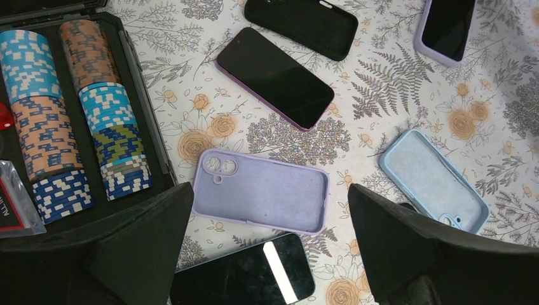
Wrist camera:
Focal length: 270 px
(1) Planning a pinch grasp: is the lilac case @ (268, 194) narrower than the 20 centimetres finger gap? Yes or no?
Solution: Yes.
(2) How long is the lilac case @ (268, 194) at its longest point? No need to be exact.
Solution: 15 centimetres.
(3) how long the phone @ (278, 79) is? No need to be exact.
Solution: 15 centimetres.
(4) How far do you reckon the phone @ (278, 79) is from the light blue case @ (427, 178)? No need to be exact.
Solution: 23 centimetres.
